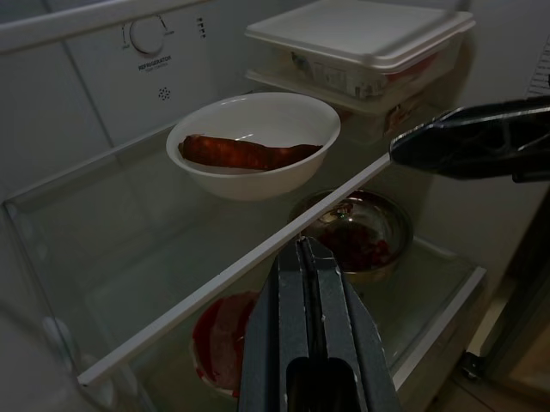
What's the depth to the sausage located at (253,154)? Answer: 29.1 cm.
Quick one: depth of the spot at pixel (31,341)? Answer: 17.5 cm.
Which lies at a shorter distance from the camera: the spot at pixel (119,105) or the spot at pixel (492,23)? Answer: The spot at pixel (492,23).
